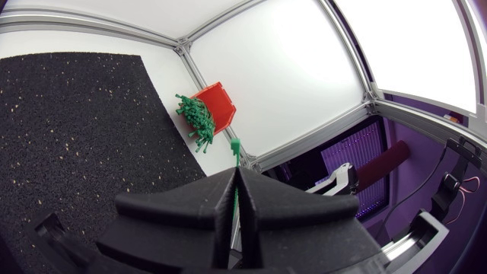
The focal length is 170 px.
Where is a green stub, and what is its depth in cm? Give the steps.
Pixel: (193, 109)
Edges: (185, 96), (208, 143)
Apparent span = sqrt((208 - 185)^2 + (143 - 96)^2) = 52 px
Physical span: about 14.4 cm
Depth = focal length * physical span / apparent span = 170 * 14.4 / 52 = 47.1 cm
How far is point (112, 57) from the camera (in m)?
0.326
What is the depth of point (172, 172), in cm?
37.7
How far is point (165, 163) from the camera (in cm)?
37.1
